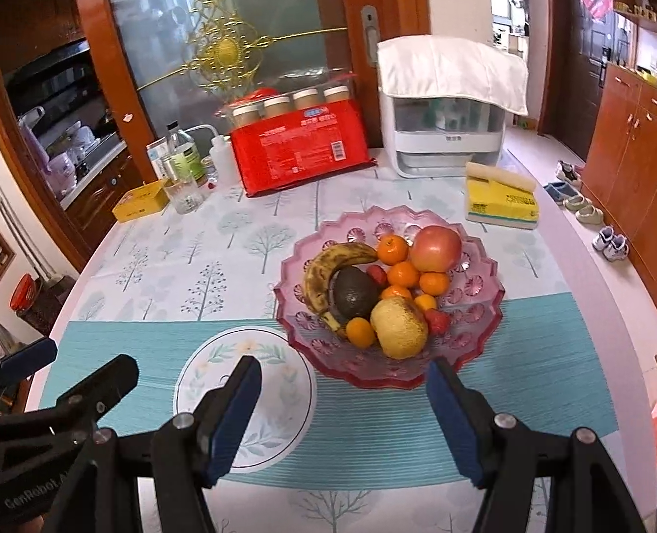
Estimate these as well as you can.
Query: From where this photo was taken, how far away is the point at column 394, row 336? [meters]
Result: 0.296
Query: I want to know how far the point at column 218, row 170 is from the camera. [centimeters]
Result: 69.5
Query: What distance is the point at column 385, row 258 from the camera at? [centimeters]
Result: 40.9
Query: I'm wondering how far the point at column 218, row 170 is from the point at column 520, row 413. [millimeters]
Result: 777
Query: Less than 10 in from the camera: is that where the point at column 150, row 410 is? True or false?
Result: False
